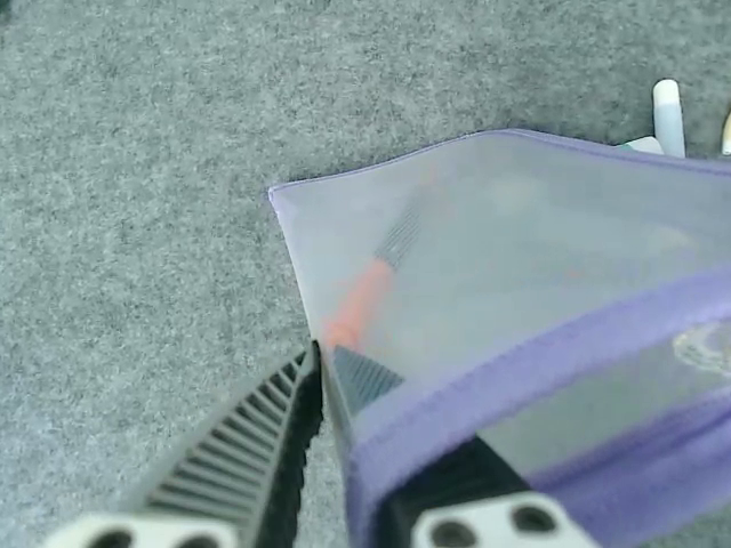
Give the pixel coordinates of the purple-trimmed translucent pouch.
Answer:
(515, 264)

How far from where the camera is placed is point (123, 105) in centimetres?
29.9

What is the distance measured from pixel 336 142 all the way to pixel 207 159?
0.241 feet

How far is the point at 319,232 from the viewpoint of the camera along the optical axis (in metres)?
0.249

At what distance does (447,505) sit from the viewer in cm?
7.9

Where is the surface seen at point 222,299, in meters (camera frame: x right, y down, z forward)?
(-0.077, 0.014, 0.279)

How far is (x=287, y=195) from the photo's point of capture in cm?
28.0

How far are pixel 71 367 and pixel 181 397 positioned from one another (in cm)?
6.5

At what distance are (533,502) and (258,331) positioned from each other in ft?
0.704

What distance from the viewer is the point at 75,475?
275 millimetres

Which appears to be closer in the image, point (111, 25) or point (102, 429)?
point (102, 429)

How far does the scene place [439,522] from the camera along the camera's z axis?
0.241 feet

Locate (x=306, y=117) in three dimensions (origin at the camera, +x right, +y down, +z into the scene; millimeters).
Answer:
(-32, -88, 288)

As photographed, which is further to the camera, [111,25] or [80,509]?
[111,25]

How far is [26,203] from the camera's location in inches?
11.69

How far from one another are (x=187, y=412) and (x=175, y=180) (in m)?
0.127

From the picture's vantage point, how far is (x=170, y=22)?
30.4 centimetres
